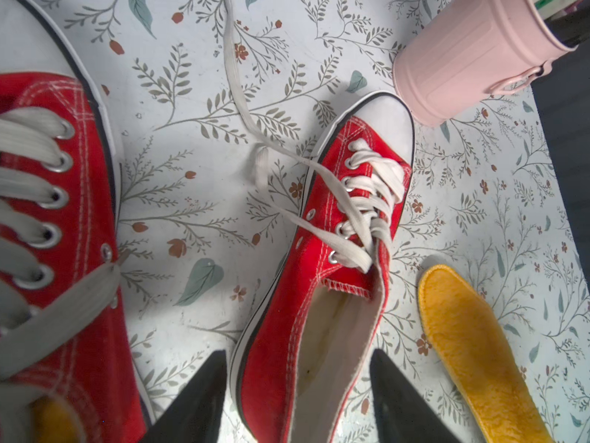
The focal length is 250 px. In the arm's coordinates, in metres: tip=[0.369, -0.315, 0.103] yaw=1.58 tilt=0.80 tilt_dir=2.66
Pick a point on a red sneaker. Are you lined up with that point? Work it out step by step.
Red sneaker: pixel (39, 375)
Going straight down, the gripper lands at: (263, 341)
Offset right in the picture ≈ -0.079 m
Offset up in the picture ≈ 0.003 m
Picture right, in the arm's axes = (cos(yaw), sin(yaw)) = (cos(1.58), sin(1.58)) = (-0.009, 1.000)
Picture up, in the arm's axes = (-sin(yaw), cos(yaw)) = (-1.000, -0.009)
Move = offset right × picture right + offset up × picture up = -0.079 × (-0.009, 1.000) + 0.003 × (-1.000, -0.009) = (-0.002, -0.079) m
Target = tip + move = (0.369, -0.315) + (-0.002, -0.079) = (0.367, -0.394) m
Distance to move = √((-0.002)² + (-0.079)²) = 0.079 m
Lined up (within 0.02 m)? 0.079 ≥ 0.02, so no
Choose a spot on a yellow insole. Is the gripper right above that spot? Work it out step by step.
Yellow insole: pixel (460, 323)
Going straight down, the gripper lands at: (263, 341)
Offset right in the picture ≈ 0.211 m
Offset up in the picture ≈ -0.011 m, after correcting for the viewing angle (in raw pixels, the point is above the landing spot)
Picture right, in the arm's axes = (cos(yaw), sin(yaw)) = (cos(1.58), sin(1.58)) = (-0.009, 1.000)
Picture up, in the arm's axes = (-sin(yaw), cos(yaw)) = (-1.000, -0.009)
Move = offset right × picture right + offset up × picture up = 0.211 × (-0.009, 1.000) + (-0.011) × (-1.000, -0.009) = (0.009, 0.211) m
Target = tip + move = (0.369, -0.315) + (0.009, 0.211) = (0.378, -0.104) m
Distance to move = √(0.009² + 0.211²) = 0.211 m
Lined up (within 0.02 m)? 0.211 ≥ 0.02, so no
